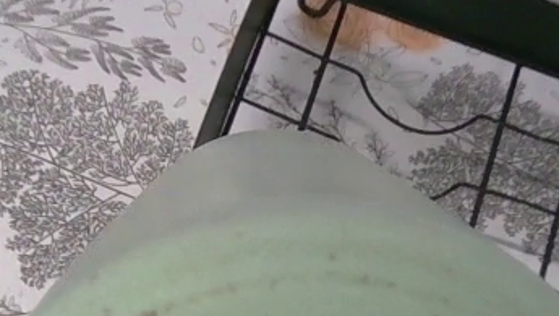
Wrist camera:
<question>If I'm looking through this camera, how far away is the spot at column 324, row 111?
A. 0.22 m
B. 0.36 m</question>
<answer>B</answer>
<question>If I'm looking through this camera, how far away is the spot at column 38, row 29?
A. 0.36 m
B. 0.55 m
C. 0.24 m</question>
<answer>A</answer>
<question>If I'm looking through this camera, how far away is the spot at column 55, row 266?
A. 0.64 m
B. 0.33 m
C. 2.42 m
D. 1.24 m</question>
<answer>B</answer>
